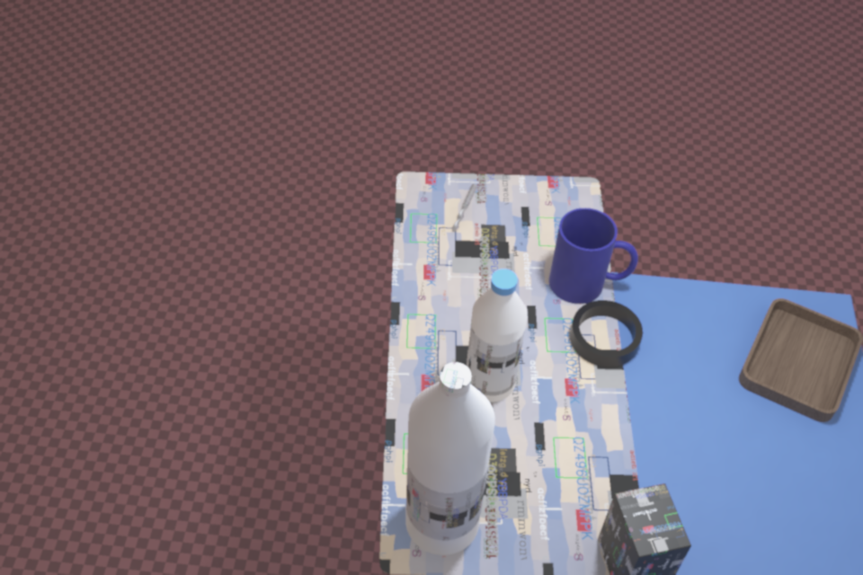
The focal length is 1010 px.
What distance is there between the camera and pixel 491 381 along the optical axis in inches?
50.29

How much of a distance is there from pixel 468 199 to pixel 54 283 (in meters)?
1.50

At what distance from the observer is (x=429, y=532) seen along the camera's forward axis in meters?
1.14

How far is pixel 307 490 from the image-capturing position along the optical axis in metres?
2.27

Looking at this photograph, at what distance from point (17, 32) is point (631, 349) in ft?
8.64

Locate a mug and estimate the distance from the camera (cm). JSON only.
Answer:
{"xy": [582, 266], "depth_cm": 135.6}

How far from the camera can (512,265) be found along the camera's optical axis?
1.46m

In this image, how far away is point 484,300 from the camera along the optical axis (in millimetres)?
1196

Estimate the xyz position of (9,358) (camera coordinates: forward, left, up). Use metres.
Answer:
(2.463, 1.027, -0.172)

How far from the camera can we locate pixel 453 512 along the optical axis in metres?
1.10

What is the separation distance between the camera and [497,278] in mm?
1170

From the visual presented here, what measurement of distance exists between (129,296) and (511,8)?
1.63 meters

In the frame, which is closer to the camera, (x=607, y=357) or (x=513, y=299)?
(x=513, y=299)

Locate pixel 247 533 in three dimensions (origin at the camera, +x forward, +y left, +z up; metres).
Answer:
(2.199, 0.399, -0.534)

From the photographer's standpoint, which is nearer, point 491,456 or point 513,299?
point 513,299

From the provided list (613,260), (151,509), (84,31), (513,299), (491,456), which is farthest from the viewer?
(84,31)

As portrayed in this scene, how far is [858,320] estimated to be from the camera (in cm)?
261.9

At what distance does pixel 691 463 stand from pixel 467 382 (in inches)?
17.43
